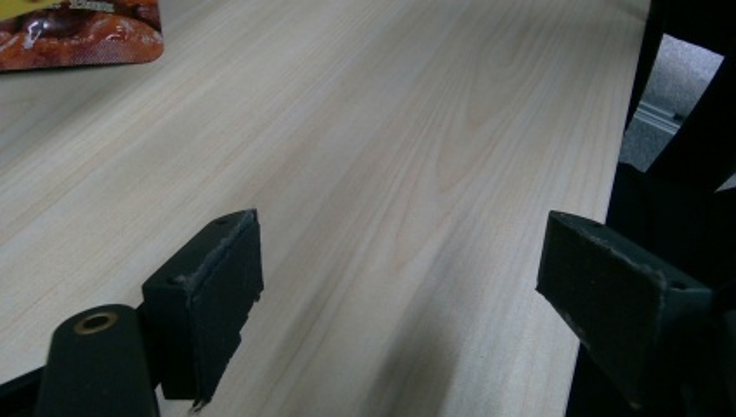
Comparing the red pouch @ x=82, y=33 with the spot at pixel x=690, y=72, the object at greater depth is the spot at pixel x=690, y=72.
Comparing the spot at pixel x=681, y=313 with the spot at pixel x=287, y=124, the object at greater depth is the spot at pixel x=287, y=124.
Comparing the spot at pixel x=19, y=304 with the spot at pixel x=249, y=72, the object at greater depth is the spot at pixel x=249, y=72.
